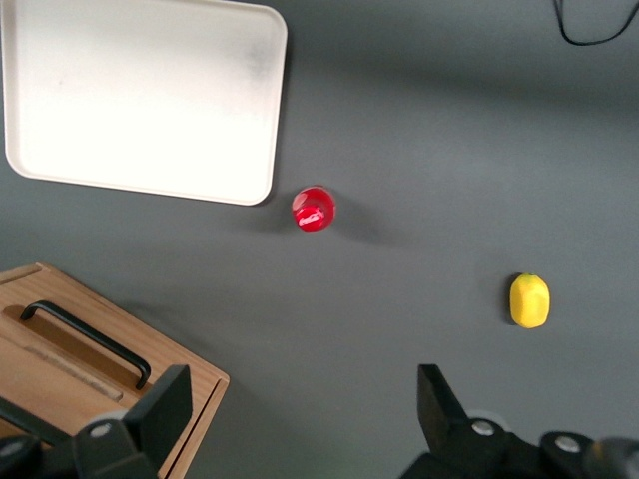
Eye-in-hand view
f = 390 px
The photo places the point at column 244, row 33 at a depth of twenty-one inches.
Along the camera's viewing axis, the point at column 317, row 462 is twenty-five inches out.
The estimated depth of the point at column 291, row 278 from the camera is twenty-three inches.
